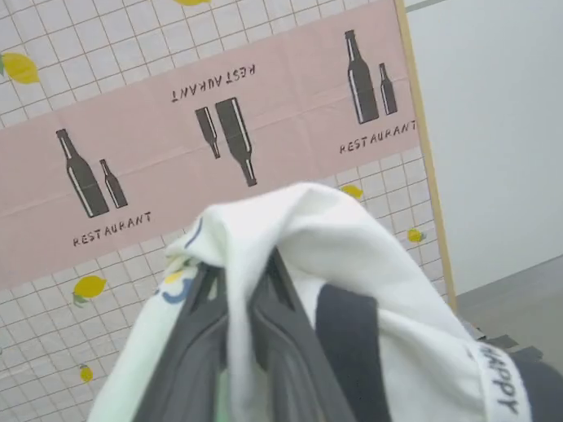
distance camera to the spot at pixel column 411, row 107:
87.6 cm.
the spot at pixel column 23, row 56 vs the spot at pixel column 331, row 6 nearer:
The spot at pixel column 23, row 56.
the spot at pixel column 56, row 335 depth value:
81.9 cm.
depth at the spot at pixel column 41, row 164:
72.0 cm.
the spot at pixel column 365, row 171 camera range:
88.8 cm.
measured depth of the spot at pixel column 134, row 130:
75.0 cm.
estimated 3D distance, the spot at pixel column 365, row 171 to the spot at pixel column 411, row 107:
16.0 cm.
